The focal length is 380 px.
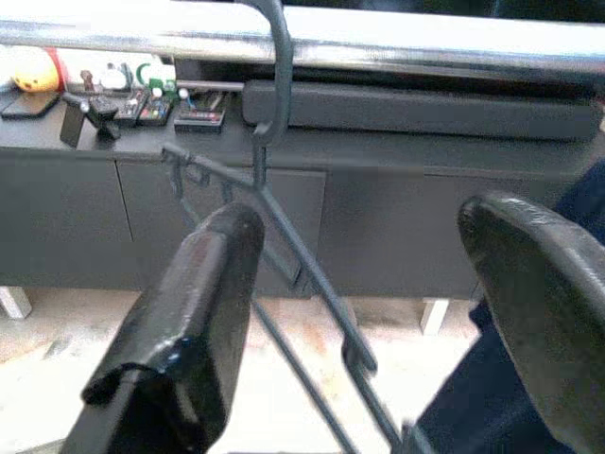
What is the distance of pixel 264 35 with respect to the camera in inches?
5.63

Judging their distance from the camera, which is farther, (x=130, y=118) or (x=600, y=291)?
(x=130, y=118)

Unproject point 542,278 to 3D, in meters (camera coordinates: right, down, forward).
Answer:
(0.044, 0.010, 0.069)

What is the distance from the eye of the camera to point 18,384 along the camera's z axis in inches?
35.91

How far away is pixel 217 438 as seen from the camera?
6.8cm

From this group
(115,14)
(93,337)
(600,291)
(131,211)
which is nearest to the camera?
(600,291)

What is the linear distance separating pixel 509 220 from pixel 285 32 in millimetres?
98

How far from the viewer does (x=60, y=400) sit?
88.2 cm

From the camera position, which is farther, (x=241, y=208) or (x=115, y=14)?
(x=115, y=14)

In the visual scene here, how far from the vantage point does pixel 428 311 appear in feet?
3.515

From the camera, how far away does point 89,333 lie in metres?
1.055

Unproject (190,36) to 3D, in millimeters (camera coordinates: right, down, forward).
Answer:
(-42, -69, 142)

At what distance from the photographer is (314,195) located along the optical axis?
0.714m

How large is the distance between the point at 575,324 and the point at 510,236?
2.2 centimetres

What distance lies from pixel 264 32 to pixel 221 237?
0.101 m

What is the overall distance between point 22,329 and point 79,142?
2.183 feet

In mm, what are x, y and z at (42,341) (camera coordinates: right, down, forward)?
(-700, 322, 1022)

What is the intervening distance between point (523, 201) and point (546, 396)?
0.132 feet

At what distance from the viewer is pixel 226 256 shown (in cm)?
6.9

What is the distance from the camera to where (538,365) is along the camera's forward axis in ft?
0.239

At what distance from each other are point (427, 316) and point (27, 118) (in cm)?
109.3

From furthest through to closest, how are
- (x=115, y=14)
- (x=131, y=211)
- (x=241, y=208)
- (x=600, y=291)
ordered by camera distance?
(x=131, y=211) → (x=115, y=14) → (x=241, y=208) → (x=600, y=291)

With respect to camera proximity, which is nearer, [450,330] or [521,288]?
[521,288]
